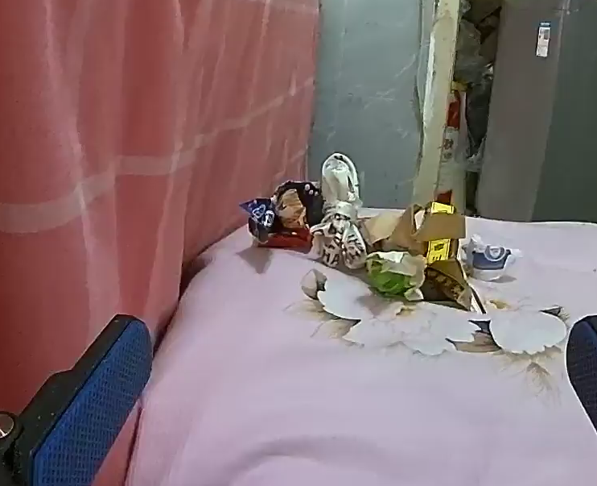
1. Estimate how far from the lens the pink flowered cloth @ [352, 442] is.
about 21.7 centimetres
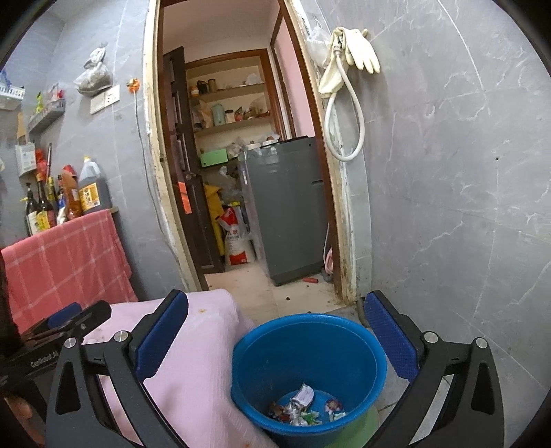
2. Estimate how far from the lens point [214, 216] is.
about 169.4 centimetres
